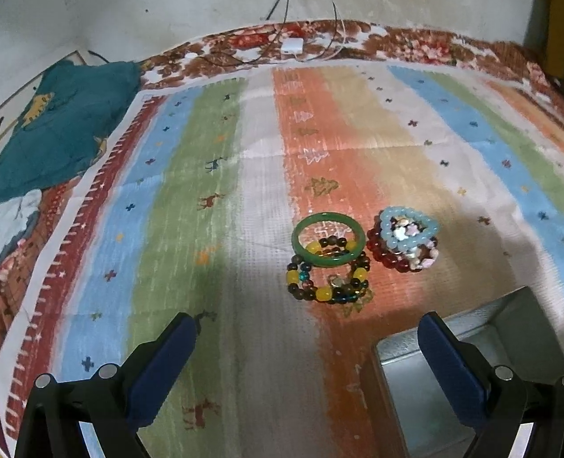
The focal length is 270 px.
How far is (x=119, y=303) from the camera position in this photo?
0.823 ft

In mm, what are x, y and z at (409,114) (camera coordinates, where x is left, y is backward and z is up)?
(-235, -441, 219)

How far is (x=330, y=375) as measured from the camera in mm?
191

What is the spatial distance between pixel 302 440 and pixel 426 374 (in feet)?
0.369

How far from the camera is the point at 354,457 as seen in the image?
0.465 feet

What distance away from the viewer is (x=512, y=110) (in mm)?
475

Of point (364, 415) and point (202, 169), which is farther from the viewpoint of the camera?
point (202, 169)

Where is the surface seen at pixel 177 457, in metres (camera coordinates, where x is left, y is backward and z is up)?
(0.089, -0.148, -0.178)

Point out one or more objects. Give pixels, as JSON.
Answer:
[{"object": "green glass bangle", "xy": [327, 240]}]

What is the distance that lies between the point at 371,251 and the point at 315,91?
1.352ft

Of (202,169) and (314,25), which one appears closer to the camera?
(202,169)

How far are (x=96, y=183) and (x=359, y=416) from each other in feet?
1.721

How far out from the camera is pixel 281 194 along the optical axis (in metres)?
0.331

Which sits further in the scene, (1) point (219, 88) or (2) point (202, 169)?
(1) point (219, 88)

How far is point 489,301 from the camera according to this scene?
14.7 cm

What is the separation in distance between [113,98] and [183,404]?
74.0 centimetres

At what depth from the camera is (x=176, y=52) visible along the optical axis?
805 mm

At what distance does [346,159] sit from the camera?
0.365m
